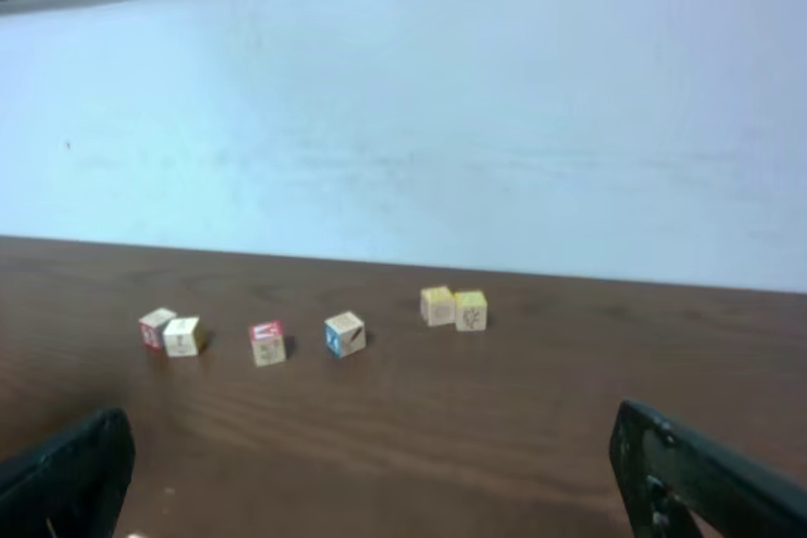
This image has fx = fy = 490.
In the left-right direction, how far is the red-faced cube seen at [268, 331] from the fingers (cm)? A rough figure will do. Left by 9 cm
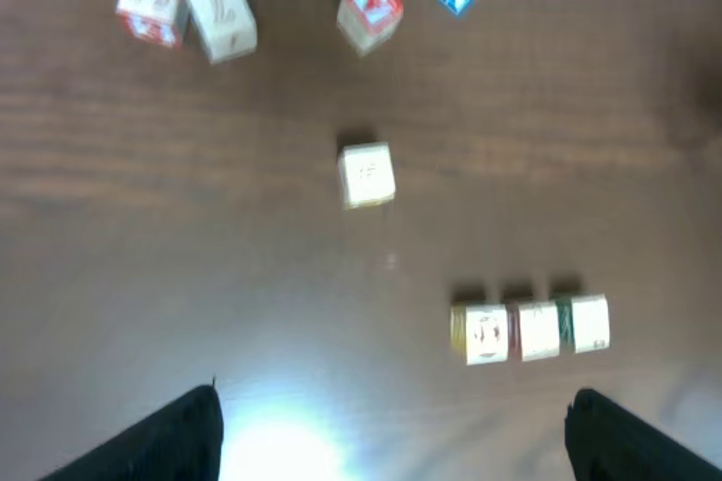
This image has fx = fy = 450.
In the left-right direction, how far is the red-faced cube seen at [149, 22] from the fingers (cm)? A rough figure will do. Left by 14 cm
